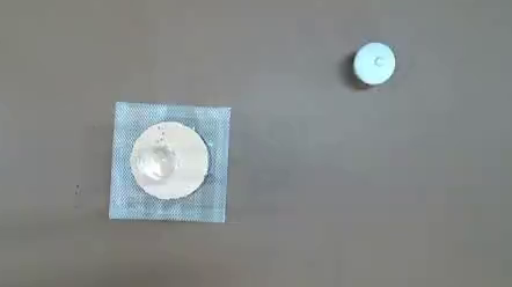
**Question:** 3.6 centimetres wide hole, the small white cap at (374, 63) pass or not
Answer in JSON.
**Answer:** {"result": false}

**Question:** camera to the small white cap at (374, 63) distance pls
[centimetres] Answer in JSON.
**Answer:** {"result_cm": 56.2}

